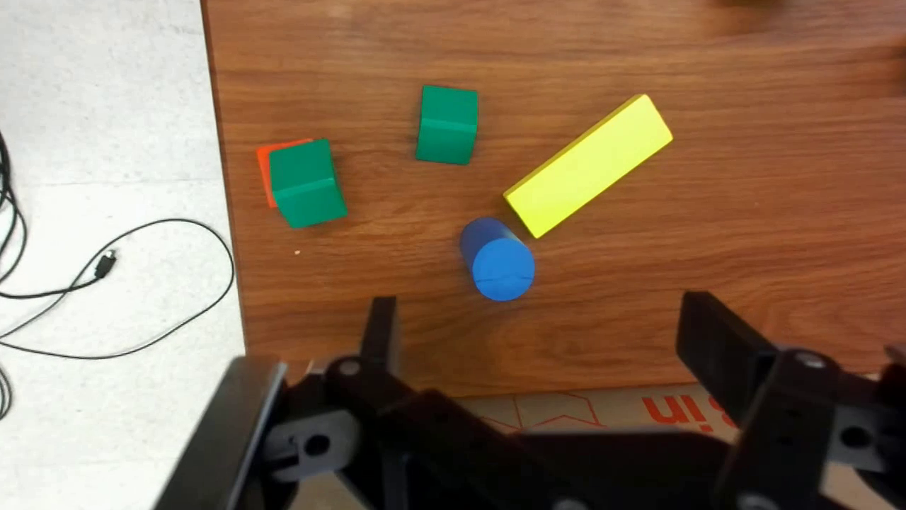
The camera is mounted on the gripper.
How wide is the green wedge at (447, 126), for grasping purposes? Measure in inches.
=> About 1.2 inches.
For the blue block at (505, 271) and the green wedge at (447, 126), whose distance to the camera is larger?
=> The green wedge.
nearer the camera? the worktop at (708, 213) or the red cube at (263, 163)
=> The red cube.
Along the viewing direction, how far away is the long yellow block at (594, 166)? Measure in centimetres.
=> About 28.2 centimetres.
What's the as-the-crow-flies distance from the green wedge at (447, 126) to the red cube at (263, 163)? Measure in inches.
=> About 3.7 inches.
